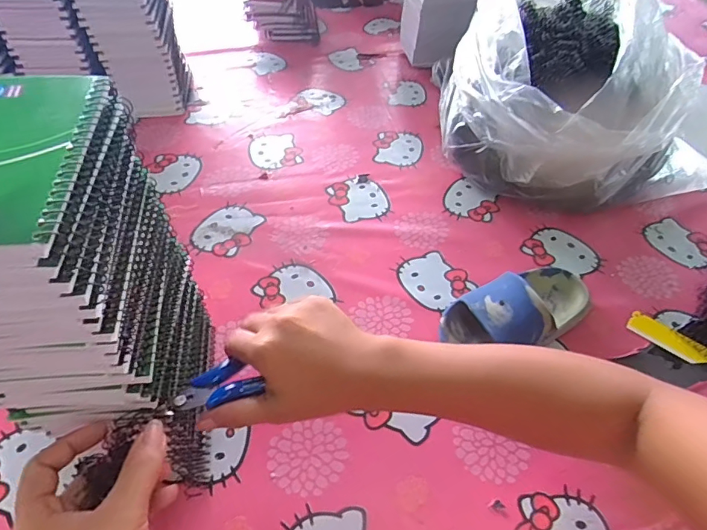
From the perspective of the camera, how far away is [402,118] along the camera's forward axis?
754mm

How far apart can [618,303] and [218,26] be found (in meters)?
1.025

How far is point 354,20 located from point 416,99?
0.320 m

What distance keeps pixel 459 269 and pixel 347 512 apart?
0.920 ft

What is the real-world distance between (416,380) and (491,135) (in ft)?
1.210

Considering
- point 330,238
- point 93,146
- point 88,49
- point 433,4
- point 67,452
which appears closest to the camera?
point 93,146

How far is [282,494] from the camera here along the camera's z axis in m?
0.398

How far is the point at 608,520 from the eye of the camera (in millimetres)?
386

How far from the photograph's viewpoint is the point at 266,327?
1.078 feet

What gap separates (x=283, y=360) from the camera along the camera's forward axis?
322 mm

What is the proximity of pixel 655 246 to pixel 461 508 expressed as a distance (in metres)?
0.401

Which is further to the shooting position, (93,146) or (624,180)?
(624,180)

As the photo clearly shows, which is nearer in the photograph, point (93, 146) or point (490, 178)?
point (93, 146)

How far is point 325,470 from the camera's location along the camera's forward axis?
1.346ft

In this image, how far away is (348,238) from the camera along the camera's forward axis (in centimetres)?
57.9

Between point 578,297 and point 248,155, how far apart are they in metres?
0.471

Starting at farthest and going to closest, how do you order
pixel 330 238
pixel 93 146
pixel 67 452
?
pixel 330 238
pixel 67 452
pixel 93 146

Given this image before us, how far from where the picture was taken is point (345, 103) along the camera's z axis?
2.514 feet

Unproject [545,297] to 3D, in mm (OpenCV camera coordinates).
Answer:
(210, 35, 515)

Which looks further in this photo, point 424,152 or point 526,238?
point 424,152

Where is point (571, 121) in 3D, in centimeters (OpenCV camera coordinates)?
(23.9, -15.7, 50.7)

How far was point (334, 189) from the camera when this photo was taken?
0.632m

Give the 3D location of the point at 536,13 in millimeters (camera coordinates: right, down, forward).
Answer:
(266, -365, 664)
